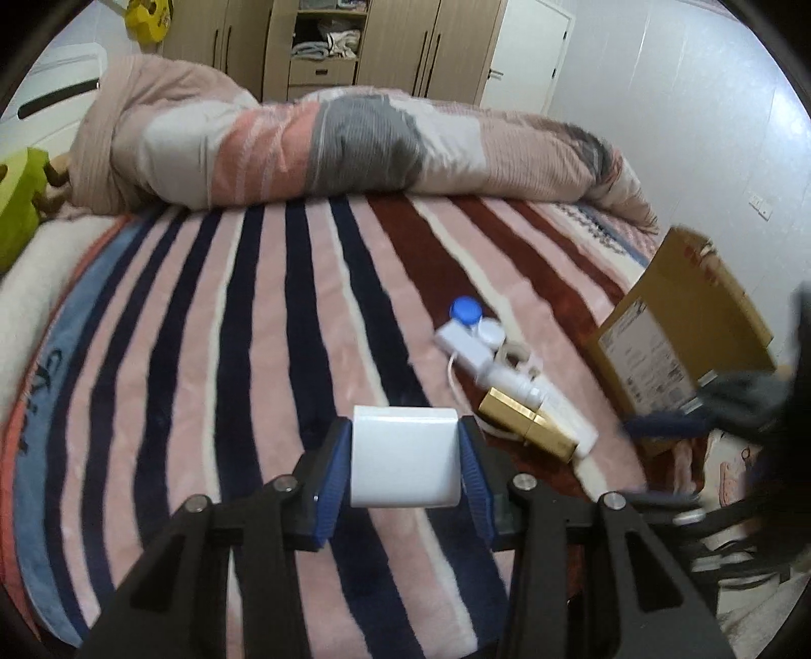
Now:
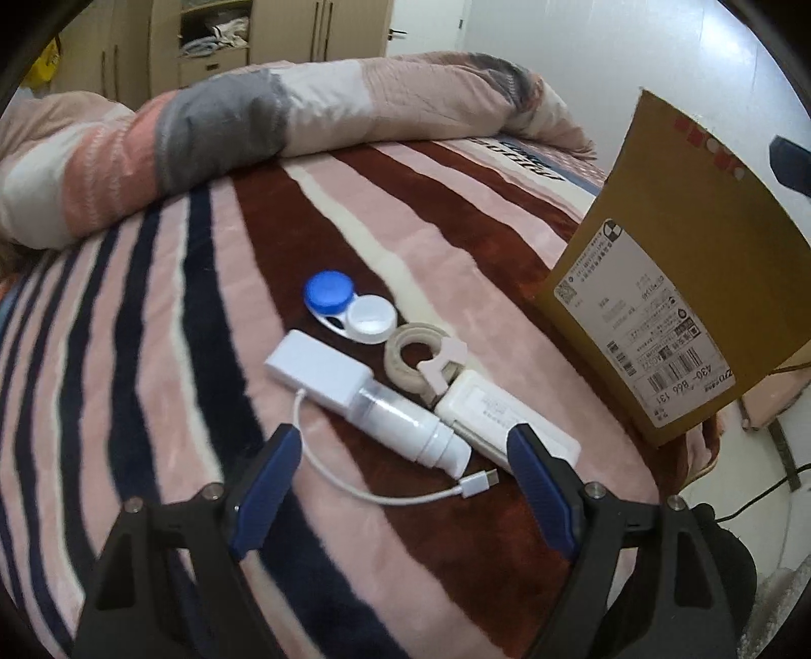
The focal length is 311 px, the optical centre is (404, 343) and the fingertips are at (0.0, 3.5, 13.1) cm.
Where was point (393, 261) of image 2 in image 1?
[502, 301]
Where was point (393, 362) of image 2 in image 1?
[501, 360]
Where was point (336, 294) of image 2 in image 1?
[472, 313]
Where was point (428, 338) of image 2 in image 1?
[521, 353]
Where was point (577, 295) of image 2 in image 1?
[612, 344]
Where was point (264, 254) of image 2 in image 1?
[414, 273]
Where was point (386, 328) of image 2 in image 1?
[499, 341]
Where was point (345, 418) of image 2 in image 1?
[473, 381]
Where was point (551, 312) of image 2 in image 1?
[594, 353]
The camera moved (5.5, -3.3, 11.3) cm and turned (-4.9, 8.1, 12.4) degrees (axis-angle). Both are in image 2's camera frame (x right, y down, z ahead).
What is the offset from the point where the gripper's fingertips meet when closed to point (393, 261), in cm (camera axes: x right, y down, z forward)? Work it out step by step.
In image 1: (502, 301)
Lens distortion: too large to triangulate
Depth ≈ 23.1 cm
Right of the camera ≈ -0.9 cm
Down from the camera ≈ -6.3 cm
From the fingertips = (right, down, depth) − fingertips = (-0.9, -6.3, 23.1) − (0.0, 3.5, 13.1) = (-0.9, -9.8, 10.0) cm
Would the fingertips close on that exact spot? no
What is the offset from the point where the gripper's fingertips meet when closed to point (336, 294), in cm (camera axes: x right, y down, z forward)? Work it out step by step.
In image 1: (472, 313)
Lens distortion: small
Without the rotation = (472, 313) rotated by (4.9, -8.1, -12.4) degrees = (417, 278)
Shift in x = 417 − 336 = 81 px
Pixels from centre = 417 − 404 = 13 px
Depth = (focal length × move right − pixels from centre × move ahead) ÷ shift = (311 × 5.5 − 13 × 11.3) ÷ 81 = (1710.5 − 146.9) ÷ 81 = 1563.6 ÷ 81 = 19.3 cm
Right of the camera = (x − centre x) × depth ÷ focal length = (336 − 404) × 19.3 ÷ 311 = -4.2 cm
Down from the camera = (y − centre y) × depth ÷ focal length = (294 − 343) × 19.3 ÷ 311 = -3.0 cm
From the fingertips = (right, down, depth) − fingertips = (-4.2, -3.0, 19.3) − (0.0, 3.5, 13.1) = (-4.2, -6.5, 6.2) cm
Would the fingertips close on that exact spot? no
